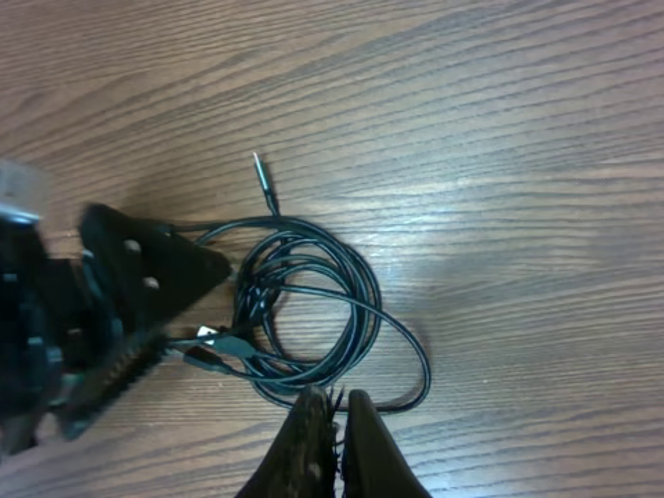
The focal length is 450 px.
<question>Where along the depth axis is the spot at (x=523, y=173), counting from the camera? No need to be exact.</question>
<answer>31 cm</answer>
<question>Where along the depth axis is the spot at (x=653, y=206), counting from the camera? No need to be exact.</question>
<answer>29 cm</answer>
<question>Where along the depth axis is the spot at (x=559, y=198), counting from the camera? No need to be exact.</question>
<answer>30 cm</answer>
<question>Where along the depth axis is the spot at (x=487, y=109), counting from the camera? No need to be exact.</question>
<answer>31 cm</answer>
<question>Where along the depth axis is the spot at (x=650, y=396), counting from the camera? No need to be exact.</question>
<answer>29 cm</answer>
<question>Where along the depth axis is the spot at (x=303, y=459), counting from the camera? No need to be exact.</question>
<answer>6 cm</answer>
